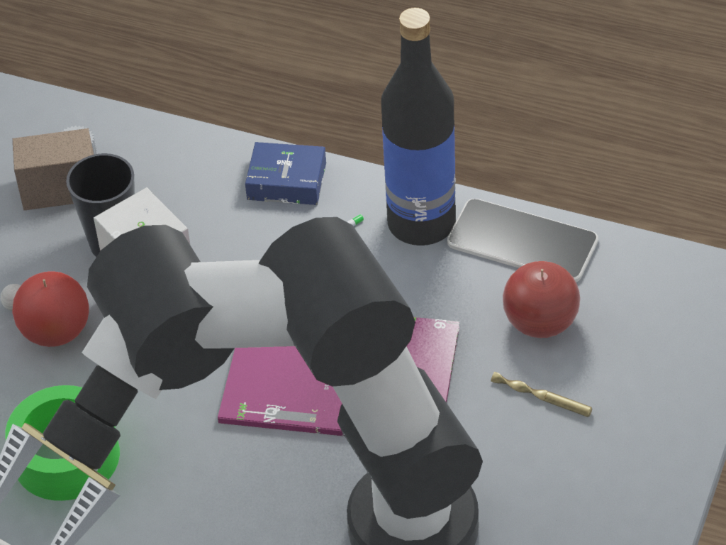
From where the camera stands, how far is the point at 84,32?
12.400ft

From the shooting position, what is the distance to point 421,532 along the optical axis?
2.089 meters

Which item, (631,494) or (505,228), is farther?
(505,228)

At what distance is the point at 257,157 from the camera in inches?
96.45

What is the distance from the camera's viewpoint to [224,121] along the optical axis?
11.885 feet

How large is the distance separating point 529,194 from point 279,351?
49.82 inches

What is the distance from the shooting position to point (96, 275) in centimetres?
188.0

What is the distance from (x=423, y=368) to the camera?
7.436 ft

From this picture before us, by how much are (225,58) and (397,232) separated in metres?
1.396

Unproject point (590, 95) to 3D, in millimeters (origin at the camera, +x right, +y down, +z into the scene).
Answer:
(377, -294, 3625)

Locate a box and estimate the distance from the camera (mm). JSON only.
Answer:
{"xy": [286, 173], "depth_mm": 2431}

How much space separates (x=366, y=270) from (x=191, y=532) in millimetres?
468

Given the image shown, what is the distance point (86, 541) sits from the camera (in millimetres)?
2156

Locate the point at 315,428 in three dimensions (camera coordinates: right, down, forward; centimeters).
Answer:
(-4.8, 15.9, 222.4)

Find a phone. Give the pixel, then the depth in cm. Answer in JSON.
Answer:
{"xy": [520, 238], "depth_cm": 238.0}

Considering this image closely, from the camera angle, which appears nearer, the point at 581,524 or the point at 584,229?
the point at 581,524

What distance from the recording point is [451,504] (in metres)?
2.123

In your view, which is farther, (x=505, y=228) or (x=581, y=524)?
(x=505, y=228)

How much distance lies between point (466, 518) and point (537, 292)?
0.267 m
